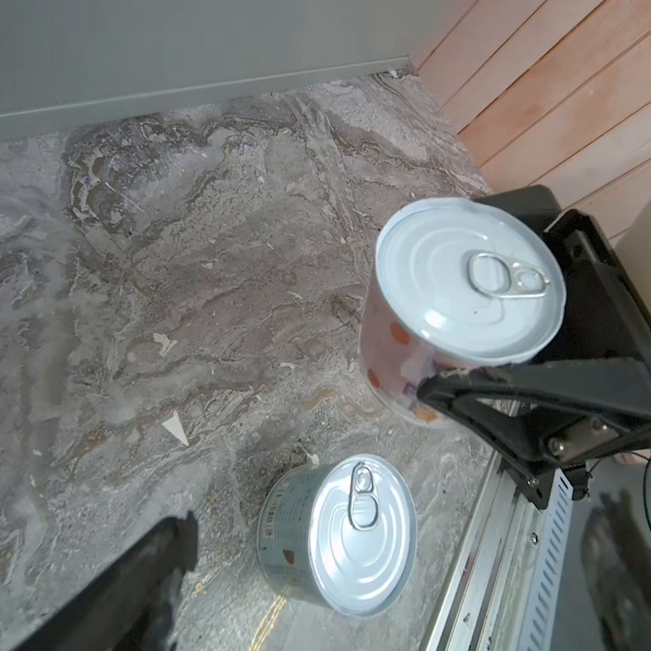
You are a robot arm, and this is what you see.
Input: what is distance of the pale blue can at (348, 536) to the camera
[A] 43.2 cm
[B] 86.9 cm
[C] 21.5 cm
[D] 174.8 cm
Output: [C] 21.5 cm
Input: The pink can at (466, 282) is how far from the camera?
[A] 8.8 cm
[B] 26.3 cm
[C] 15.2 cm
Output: [C] 15.2 cm
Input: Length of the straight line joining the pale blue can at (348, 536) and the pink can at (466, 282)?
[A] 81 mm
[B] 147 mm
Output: [B] 147 mm
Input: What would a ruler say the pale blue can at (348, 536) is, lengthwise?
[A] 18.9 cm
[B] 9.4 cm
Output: [B] 9.4 cm
